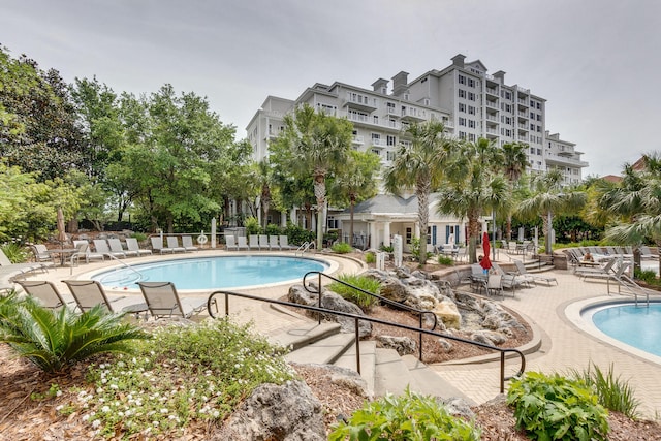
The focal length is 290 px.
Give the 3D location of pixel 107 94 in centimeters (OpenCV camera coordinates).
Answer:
(-2093, -1185, 2709)

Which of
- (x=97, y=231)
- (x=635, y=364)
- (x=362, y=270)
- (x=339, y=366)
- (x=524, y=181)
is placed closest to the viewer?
(x=339, y=366)

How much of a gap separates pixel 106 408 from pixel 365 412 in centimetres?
193

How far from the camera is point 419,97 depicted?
5094 cm

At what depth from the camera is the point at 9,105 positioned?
15.5 metres

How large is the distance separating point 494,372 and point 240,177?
25.7m

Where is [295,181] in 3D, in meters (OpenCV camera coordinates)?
(-2.84, -3.22, 23.62)

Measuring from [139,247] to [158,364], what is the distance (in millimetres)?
20182

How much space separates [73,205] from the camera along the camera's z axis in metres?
17.6

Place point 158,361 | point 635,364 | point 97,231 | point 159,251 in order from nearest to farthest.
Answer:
point 158,361 → point 635,364 → point 159,251 → point 97,231

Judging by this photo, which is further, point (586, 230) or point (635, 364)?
point (586, 230)

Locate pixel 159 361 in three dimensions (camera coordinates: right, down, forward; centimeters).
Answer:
(-178, 148, 300)

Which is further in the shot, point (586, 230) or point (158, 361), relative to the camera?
point (586, 230)

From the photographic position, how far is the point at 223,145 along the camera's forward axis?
25.8 metres

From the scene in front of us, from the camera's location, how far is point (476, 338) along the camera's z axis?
7.02 meters

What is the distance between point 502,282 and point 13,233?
79.9ft

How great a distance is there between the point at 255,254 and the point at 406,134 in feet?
39.6

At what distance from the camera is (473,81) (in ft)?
164

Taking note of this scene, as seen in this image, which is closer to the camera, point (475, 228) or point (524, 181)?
point (475, 228)

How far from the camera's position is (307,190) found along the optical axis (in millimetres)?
23500

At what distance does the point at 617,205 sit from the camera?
14.0 meters

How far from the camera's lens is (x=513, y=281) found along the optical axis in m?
12.0

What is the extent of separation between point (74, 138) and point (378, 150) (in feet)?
112
